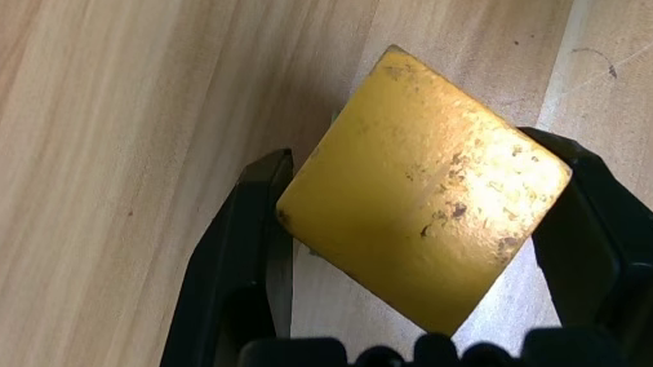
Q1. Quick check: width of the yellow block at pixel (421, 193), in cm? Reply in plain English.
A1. The estimated width of the yellow block at pixel (421, 193) is 4.0 centimeters.

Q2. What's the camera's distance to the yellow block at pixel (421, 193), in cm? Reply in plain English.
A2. The range from the camera to the yellow block at pixel (421, 193) is 9.2 centimeters.

